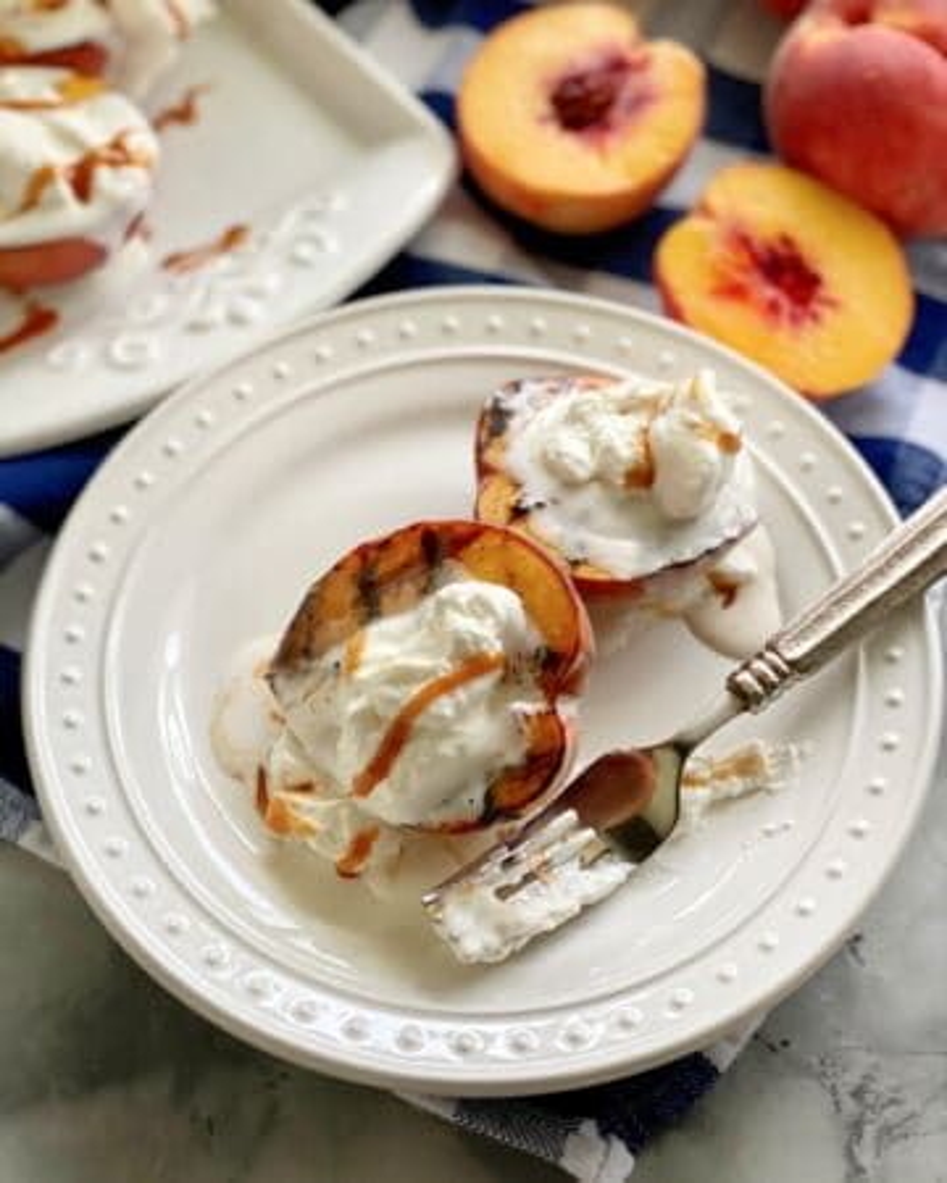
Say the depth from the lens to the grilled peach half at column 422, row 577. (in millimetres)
598
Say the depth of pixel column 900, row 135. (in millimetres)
724
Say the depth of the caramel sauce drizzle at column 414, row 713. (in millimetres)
576
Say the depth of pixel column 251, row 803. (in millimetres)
617
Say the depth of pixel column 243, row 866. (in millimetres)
606
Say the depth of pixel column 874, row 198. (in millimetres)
738
